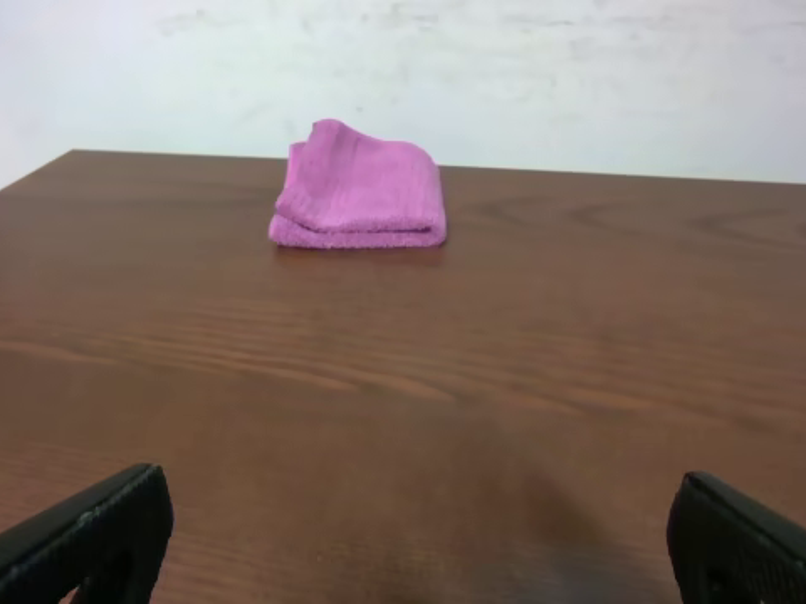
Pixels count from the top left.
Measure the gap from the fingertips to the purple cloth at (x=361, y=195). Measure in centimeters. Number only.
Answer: 41.2
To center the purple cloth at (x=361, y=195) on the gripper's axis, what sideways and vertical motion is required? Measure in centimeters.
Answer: 4.7 left, then 5.6 down
